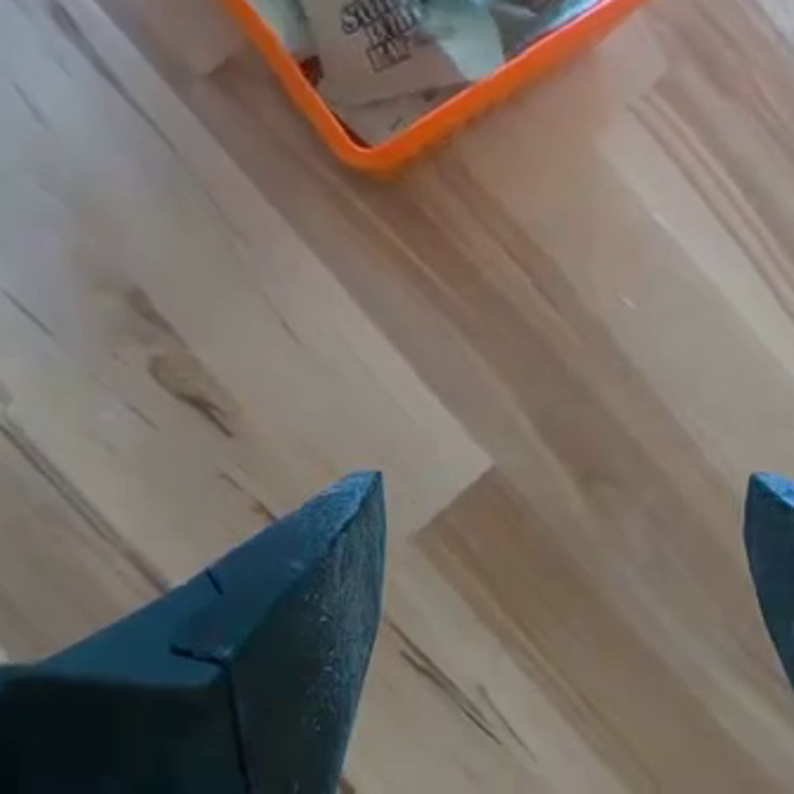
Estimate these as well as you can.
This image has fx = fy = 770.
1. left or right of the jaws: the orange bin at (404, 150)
Left.
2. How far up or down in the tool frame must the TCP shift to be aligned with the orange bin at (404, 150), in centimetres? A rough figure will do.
Up by 4 centimetres.
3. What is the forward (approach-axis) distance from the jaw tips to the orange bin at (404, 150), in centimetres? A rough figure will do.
About 9 centimetres.
